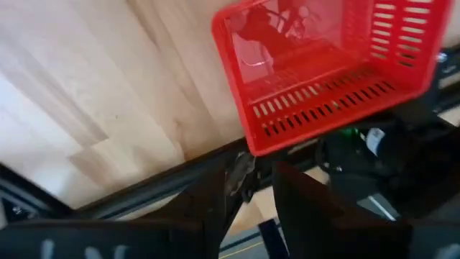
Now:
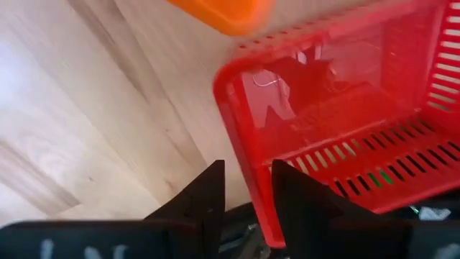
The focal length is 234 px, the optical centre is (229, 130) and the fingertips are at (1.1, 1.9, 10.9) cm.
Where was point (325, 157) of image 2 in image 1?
[295, 97]
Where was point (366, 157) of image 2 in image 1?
[324, 95]
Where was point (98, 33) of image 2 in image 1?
out of view
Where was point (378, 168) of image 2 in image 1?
[332, 101]
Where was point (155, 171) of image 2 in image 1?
[167, 111]
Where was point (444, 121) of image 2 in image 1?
[381, 67]
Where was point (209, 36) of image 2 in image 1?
out of view
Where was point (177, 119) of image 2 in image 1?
[182, 66]
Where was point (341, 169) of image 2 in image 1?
[305, 104]
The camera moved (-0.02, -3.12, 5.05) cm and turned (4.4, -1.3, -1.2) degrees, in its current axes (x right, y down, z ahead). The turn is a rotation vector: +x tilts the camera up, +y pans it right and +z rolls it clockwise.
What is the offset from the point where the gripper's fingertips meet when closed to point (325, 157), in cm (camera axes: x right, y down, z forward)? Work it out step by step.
Match in image 1: (295, 97)
Lens distortion: small
With the camera's turn undone = (295, 97) rotated by (-4.4, 1.3, 1.2) degrees = (301, 116)
Parallax in y = 116 - 157 = -41 px
Pixels from centre = 116 - 130 = -14 px
Depth = (focal length * move down - pixels from centre * move ahead) / parallax = (234 * (-3.12) - (-14) * 5.05) / (-41) = (-730.08 - (-70.7)) / (-41) = -659.38 / (-41) = 16.1 cm
Right of the camera = (x - centre x) * depth / focal length = (325 - 229) * 16.1 / 234 = 6.6 cm
Down from the camera = (y - centre y) * depth / focal length = (157 - 130) * 16.1 / 234 = 1.9 cm
Offset = (right, down, depth) - fingertips = (6.6, 1.9, 16.1) - (1.1, 1.9, 10.9) = (5.5, 0.0, 5.2) cm
Between the fingers? no
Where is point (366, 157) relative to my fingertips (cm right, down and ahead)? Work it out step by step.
Match in image 1: (324, 95)
Lens distortion: small
With the camera's turn undone = (324, 95) rotated by (-4.4, 1.3, 1.2) degrees = (330, 115)
Parallax in y = 115 - 157 = -42 px
Pixels from centre = 115 - 130 = -15 px
Depth = (focal length * move down - pixels from centre * move ahead) / parallax = (234 * (-3.12) - (-15) * 5.05) / (-42) = (-730.08 - (-75.75)) / (-42) = -654.33 / (-42) = 15.6 cm
Right of the camera = (x - centre x) * depth / focal length = (366 - 229) * 15.6 / 234 = 9.1 cm
Down from the camera = (y - centre y) * depth / focal length = (157 - 130) * 15.6 / 234 = 1.8 cm
Offset = (right, down, depth) - fingertips = (9.1, 1.8, 15.6) - (1.1, 1.9, 10.9) = (8.0, -0.1, 4.7) cm
Between the fingers? no
